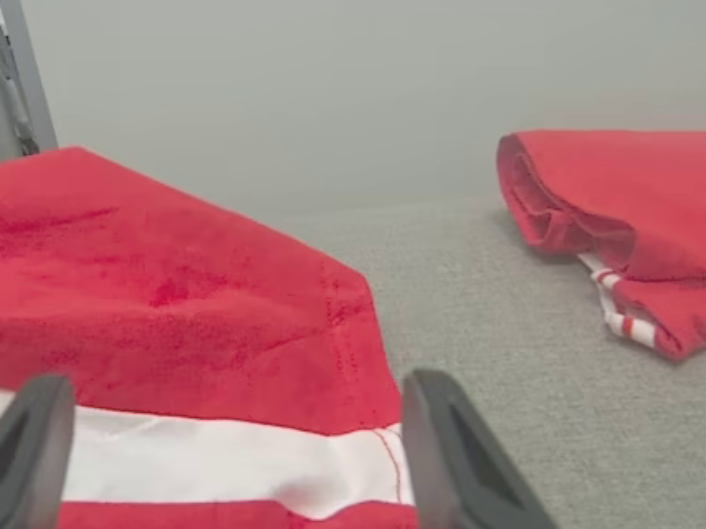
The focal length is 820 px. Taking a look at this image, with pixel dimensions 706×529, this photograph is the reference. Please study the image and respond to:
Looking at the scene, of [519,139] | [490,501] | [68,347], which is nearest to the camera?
[490,501]

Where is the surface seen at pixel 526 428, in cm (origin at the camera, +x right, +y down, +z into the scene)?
(5.6, 5.5, 27.6)

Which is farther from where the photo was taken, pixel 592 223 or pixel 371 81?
pixel 371 81

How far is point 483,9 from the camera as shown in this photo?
69.7 centimetres

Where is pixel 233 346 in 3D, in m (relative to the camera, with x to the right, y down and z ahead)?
(-0.039, 0.026, 0.259)

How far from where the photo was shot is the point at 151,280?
271 mm

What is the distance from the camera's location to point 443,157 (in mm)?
755

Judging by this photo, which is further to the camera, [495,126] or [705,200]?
[495,126]

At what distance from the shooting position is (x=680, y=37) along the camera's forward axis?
0.719 m

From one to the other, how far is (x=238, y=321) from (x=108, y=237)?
0.179 feet

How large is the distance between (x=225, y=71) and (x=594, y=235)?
432 millimetres

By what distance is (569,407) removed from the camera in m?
0.286

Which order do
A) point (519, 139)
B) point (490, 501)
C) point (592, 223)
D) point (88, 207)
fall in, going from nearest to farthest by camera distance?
point (490, 501) < point (88, 207) < point (592, 223) < point (519, 139)

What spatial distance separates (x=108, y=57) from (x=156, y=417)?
0.537m

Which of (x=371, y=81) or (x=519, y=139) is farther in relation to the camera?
(x=371, y=81)

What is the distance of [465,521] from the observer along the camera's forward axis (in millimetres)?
83

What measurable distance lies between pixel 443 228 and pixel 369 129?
31.7 cm

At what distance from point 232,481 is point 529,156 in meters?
0.249

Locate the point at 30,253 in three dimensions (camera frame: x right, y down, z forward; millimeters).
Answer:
(-108, -4, 260)

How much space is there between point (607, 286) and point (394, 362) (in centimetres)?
9.4

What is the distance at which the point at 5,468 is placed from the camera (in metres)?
0.083

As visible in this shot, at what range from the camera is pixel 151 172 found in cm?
74.3

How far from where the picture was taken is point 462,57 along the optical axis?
713 mm
